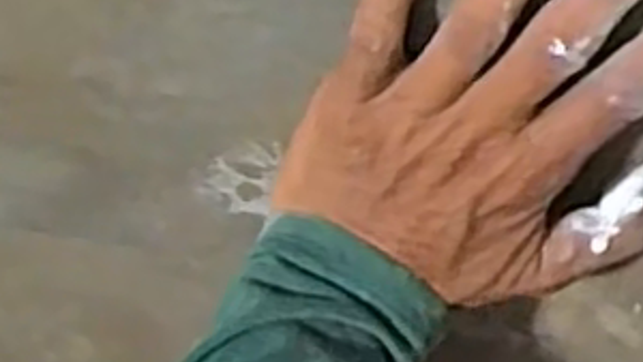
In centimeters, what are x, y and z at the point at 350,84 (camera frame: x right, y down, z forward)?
(0.9, -3.2, 43.3)

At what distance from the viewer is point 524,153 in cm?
43.0

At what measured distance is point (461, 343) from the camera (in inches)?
21.44

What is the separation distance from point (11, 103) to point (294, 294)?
0.450 feet

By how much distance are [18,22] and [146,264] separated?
131 millimetres

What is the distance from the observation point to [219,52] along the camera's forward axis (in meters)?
0.46

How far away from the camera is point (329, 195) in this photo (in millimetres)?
463

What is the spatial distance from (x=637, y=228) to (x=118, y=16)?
194mm

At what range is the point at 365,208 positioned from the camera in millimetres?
456

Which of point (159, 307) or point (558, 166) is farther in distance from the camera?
point (159, 307)

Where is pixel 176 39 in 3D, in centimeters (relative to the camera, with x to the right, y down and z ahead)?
(-5.2, -5.1, 45.9)

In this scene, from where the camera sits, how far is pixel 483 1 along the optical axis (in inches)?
15.90

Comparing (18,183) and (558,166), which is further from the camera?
(18,183)

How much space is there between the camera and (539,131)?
0.43 m

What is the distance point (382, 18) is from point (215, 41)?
0.234ft

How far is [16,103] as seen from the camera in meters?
0.49

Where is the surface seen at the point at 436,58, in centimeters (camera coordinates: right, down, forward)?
(3.7, -3.9, 42.1)

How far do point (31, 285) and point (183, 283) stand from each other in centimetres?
7.5

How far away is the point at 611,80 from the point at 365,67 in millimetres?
77

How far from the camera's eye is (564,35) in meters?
0.40
